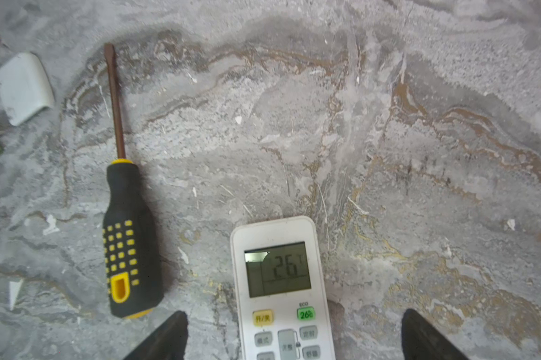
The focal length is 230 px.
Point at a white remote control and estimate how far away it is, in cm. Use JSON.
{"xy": [287, 346], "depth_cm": 13.7}
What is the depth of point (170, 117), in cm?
17.3
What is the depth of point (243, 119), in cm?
16.9
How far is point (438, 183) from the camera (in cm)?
15.6
